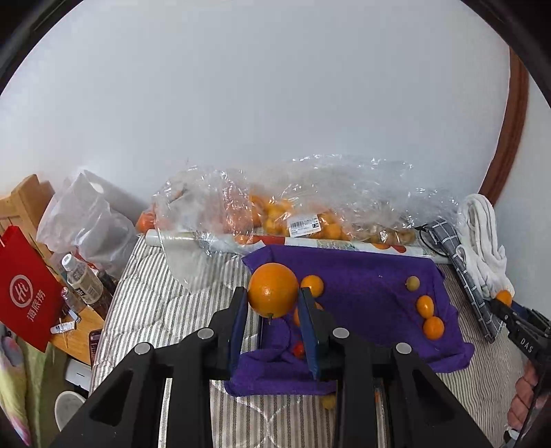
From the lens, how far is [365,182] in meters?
0.362

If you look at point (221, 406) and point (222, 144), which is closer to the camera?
point (221, 406)

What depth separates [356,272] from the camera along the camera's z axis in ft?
1.084

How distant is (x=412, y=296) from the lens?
0.988ft

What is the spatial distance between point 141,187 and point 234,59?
351mm

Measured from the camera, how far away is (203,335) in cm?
7.5

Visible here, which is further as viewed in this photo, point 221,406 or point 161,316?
point 161,316

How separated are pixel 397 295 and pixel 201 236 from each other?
13.31 inches

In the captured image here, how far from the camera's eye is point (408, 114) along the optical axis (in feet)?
1.028

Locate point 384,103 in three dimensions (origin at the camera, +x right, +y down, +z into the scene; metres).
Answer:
(0.218, -0.262, 0.305)

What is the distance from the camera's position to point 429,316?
0.256 meters

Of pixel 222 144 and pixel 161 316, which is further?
pixel 222 144

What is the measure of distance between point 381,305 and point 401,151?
1.071ft

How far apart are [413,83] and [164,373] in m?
0.526

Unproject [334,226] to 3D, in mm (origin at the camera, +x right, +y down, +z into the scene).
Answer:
(114, -22, 373)

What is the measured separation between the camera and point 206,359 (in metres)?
0.068

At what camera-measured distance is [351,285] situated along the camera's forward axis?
1.038 ft
